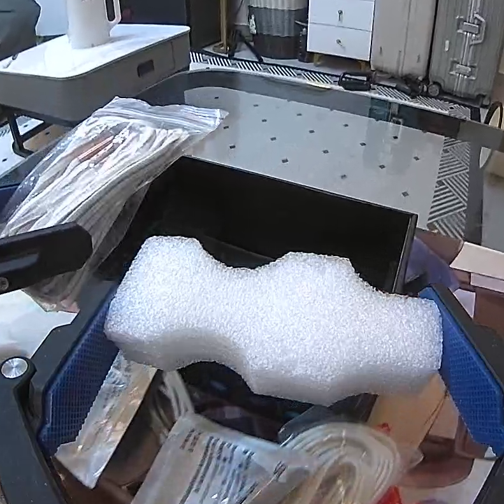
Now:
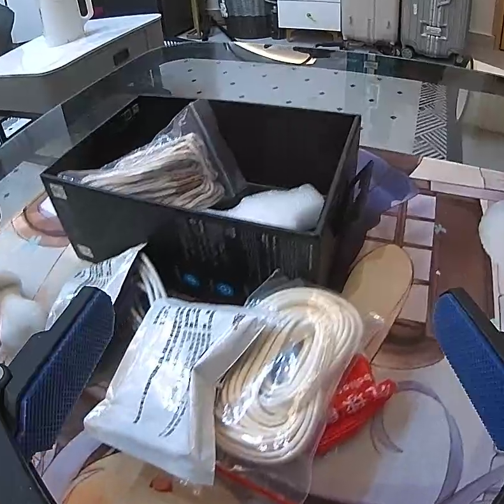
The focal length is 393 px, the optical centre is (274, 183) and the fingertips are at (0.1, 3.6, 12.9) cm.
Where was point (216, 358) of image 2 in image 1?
out of view
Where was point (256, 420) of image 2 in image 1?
out of view
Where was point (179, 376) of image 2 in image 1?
out of view
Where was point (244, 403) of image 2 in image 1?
out of view
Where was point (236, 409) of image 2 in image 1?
out of view
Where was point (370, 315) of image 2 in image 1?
[407, 448]
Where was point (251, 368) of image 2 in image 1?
out of view
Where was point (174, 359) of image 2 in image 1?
[204, 491]
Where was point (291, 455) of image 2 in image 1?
out of view
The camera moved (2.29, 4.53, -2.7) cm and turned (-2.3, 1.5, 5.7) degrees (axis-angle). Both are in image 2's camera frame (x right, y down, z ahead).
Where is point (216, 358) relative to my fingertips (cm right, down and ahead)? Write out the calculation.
In image 1: out of view, so can't triangulate
Depth ≈ 13.5 cm
Right of the camera ≈ -2.2 cm
Down from the camera ≈ 6.5 cm
From the fingertips = (right, down, depth) − fingertips = (-2.2, 6.5, 13.5) − (0.1, 3.6, 12.9) = (-2.3, 2.9, 0.6) cm
Is that point where the fingertips would close? no
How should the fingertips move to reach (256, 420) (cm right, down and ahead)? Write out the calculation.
In image 1: out of view, so can't triangulate
Depth ≈ 12.7 cm
Right of the camera ≈ -0.7 cm
Down from the camera ≈ 8.8 cm
From the fingertips = (right, down, depth) − fingertips = (-0.7, 8.8, 12.7) − (0.1, 3.6, 12.9) = (-0.8, 5.2, -0.2) cm
Is that point where the fingertips would close? no
